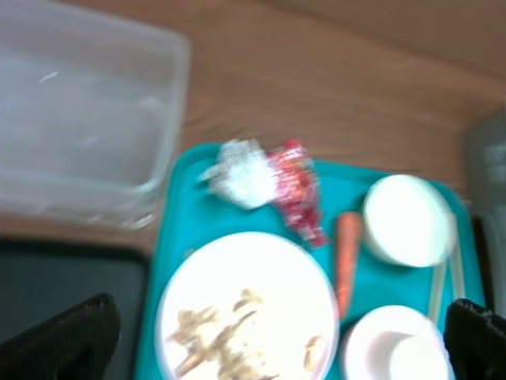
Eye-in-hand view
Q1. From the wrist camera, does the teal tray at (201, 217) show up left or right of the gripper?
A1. left

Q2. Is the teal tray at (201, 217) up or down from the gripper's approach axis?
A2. down

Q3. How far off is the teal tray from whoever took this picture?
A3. 40.1 centimetres

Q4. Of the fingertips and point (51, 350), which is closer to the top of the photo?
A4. the fingertips

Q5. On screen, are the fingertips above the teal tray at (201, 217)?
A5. no

